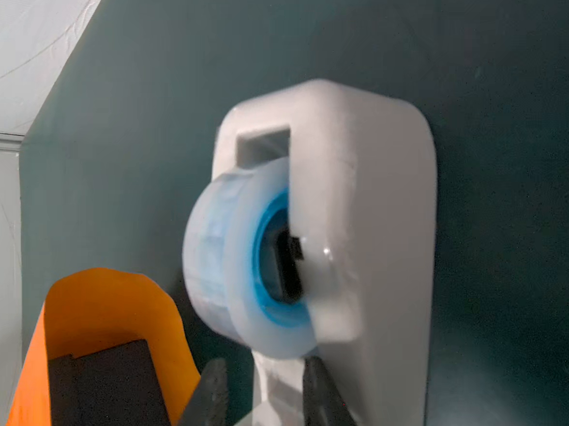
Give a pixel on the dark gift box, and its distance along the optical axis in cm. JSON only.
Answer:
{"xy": [105, 393], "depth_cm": 20.7}

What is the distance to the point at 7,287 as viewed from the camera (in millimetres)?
619

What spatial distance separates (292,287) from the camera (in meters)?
0.089

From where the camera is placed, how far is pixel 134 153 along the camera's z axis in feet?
0.887

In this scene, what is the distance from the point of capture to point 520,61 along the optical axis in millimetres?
100

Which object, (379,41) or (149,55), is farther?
(149,55)

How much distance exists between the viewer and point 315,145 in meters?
0.081

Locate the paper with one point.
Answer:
(105, 303)

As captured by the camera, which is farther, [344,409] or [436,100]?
[436,100]

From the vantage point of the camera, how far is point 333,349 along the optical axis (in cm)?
9.1

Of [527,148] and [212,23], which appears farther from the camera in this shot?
[212,23]

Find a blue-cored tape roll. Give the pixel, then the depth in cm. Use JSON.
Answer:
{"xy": [225, 252], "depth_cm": 7.9}

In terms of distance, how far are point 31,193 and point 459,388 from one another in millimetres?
715

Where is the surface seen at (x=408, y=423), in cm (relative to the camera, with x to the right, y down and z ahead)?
(3.7, 6.0, 10.8)

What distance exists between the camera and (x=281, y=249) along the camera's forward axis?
0.088 meters

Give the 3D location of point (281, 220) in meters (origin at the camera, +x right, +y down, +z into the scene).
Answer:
(-0.001, 0.002, 0.090)

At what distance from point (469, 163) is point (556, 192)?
0.022 metres

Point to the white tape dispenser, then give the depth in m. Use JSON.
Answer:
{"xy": [371, 238], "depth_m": 0.087}

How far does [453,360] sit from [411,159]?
0.209 ft

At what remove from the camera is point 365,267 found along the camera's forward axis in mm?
86

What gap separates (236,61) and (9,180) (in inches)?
28.81
